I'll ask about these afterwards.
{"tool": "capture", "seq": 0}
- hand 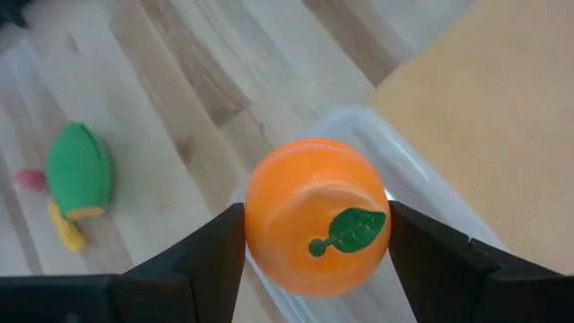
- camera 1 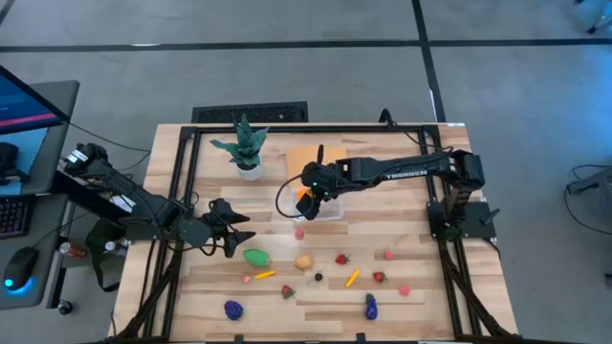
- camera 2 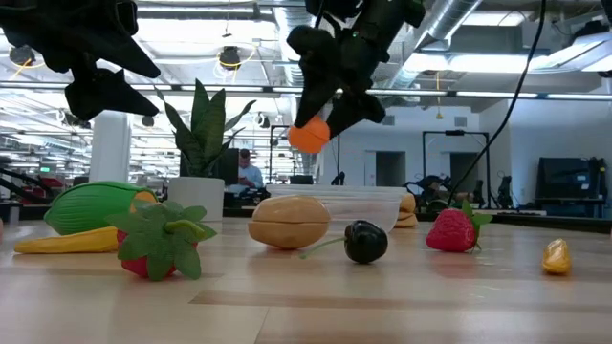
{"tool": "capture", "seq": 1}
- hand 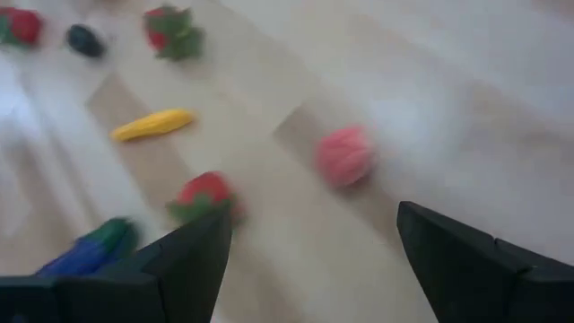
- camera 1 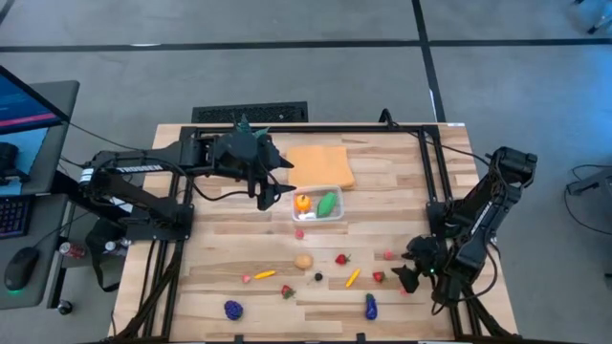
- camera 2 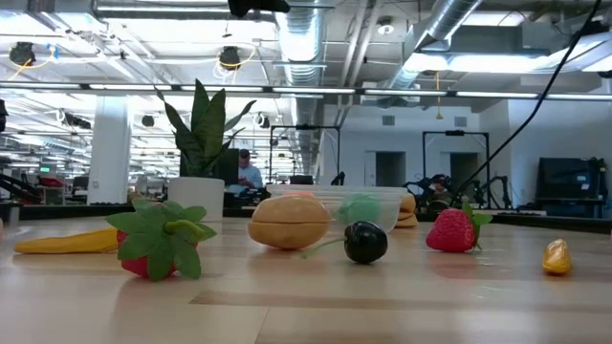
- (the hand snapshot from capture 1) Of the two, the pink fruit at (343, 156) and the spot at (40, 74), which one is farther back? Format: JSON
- {"estimate": "spot at (40, 74)"}
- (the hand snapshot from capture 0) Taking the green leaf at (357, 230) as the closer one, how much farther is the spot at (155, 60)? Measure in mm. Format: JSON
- {"estimate_mm": 211}
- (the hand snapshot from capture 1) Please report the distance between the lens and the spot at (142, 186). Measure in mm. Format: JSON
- {"estimate_mm": 197}
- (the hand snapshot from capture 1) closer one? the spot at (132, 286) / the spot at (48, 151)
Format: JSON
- {"estimate": "spot at (132, 286)"}
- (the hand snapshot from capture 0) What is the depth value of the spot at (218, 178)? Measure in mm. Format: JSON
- {"estimate_mm": 258}
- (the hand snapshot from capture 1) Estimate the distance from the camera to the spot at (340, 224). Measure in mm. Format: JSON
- {"estimate_mm": 147}
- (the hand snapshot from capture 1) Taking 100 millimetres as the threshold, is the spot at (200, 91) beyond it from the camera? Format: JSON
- {"estimate": true}
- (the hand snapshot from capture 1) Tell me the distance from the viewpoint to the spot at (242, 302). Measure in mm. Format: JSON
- {"estimate_mm": 155}
